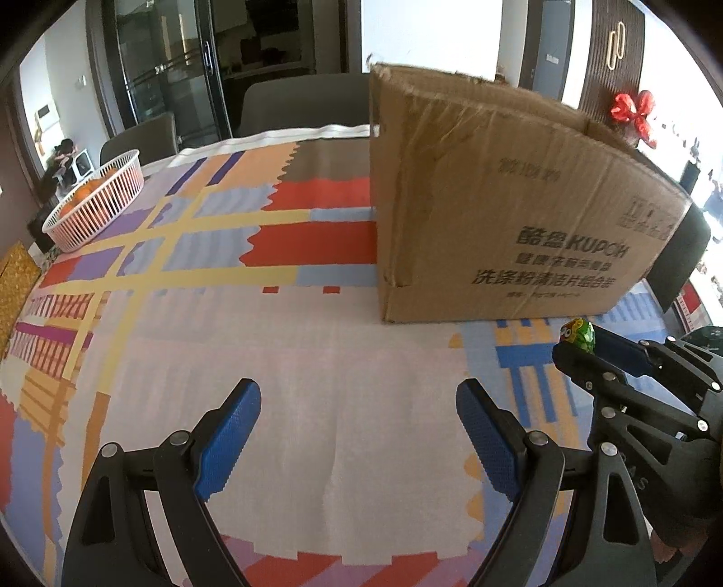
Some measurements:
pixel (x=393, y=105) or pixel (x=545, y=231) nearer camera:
Pixel (x=393, y=105).
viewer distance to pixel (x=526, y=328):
19 cm.
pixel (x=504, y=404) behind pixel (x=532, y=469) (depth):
10 cm.
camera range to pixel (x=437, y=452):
14 cm.
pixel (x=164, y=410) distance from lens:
15 cm.
